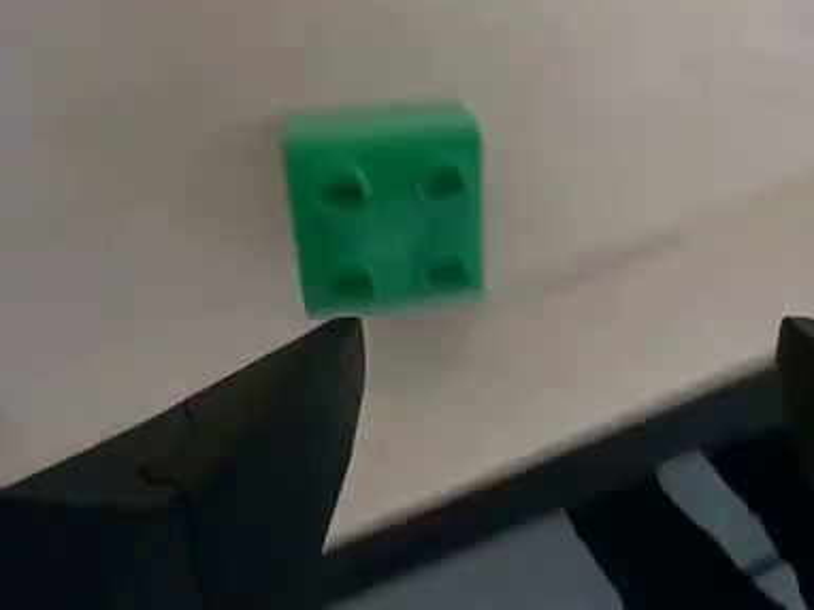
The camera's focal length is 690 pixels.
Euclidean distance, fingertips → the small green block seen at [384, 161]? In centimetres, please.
4.6 centimetres
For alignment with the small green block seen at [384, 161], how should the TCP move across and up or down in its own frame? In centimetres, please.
3.2 centimetres left; 2.6 centimetres up
